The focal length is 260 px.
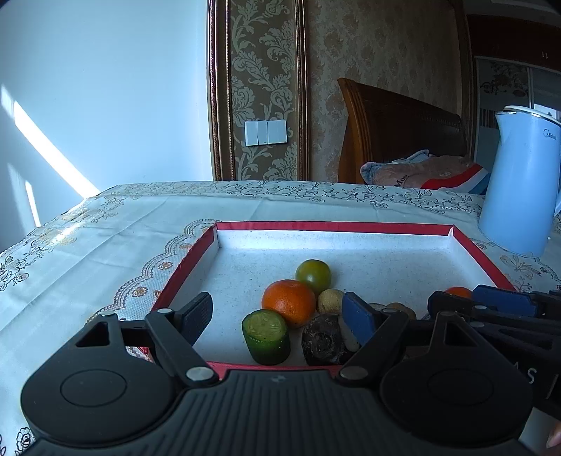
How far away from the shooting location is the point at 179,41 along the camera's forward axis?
66.3 cm

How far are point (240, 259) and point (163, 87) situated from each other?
2.412 feet

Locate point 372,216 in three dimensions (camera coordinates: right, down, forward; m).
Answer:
(0.156, -0.027, 0.415)

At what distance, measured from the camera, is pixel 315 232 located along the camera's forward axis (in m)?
0.310

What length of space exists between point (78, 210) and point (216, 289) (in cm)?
49.1

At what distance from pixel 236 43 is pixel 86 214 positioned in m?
0.721

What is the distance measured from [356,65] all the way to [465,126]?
6.316 feet

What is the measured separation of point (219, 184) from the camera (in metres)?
0.612

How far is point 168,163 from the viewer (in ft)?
2.708

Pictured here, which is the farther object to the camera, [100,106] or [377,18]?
[377,18]

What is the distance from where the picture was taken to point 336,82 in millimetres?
1071

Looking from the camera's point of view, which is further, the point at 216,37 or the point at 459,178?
the point at 459,178

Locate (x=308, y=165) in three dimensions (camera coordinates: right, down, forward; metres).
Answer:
(0.130, -0.286, 1.076)

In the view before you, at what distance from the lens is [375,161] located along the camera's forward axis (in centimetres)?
116.4

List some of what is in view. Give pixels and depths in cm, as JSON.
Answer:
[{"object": "tray", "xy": [189, 270], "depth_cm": 24.6}]

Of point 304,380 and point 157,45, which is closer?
point 304,380

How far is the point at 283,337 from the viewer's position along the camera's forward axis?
16.8cm

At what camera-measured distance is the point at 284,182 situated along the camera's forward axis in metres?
0.598
